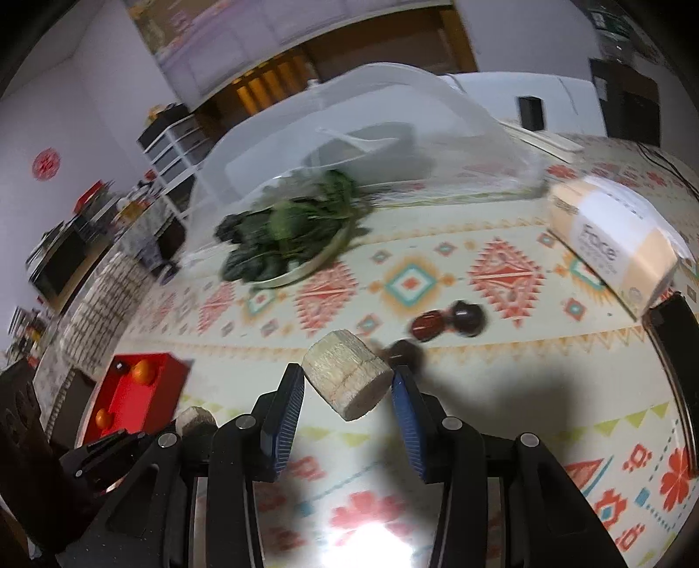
The camera sees the spot at <223, 326> at a depth of 31.7 centimetres.
Of the spot at <159, 228> and the spot at <465, 394>, the shallower in depth is the spot at <465, 394>.
The depth of the spot at <323, 108> is 35.0 centimetres.
As the crow flies, the spot at <223, 326> to the spot at <465, 394> is 28.4 centimetres.
The camera's distance to the spot at <382, 88> is greater than its distance to the spot at <280, 441> by 22.2 centimetres.
